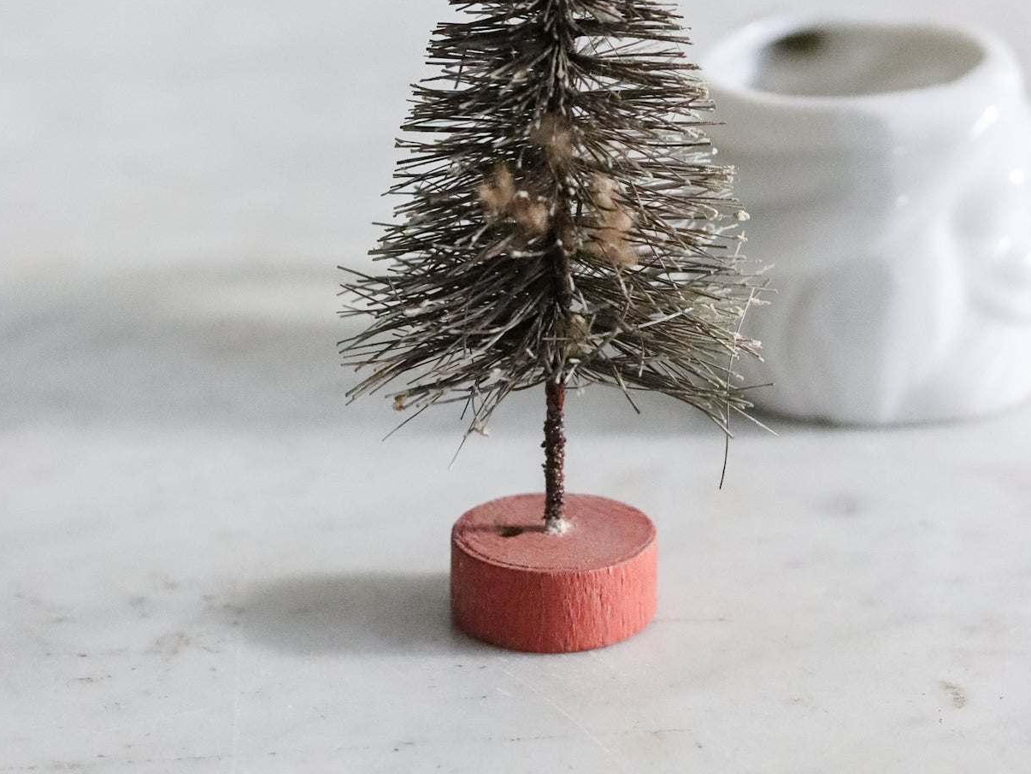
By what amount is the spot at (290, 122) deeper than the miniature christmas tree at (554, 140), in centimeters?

It's 13.9 centimetres farther away.

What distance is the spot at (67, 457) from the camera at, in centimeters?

I'd say 50.2 centimetres.

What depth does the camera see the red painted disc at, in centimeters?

About 46.3 centimetres from the camera.

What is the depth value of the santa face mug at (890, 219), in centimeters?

Roughly 50.1 centimetres from the viewpoint.

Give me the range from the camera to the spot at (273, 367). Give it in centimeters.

Somewhere near 52.3 centimetres.

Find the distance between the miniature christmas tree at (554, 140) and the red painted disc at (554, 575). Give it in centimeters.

My estimate is 5.4 centimetres.

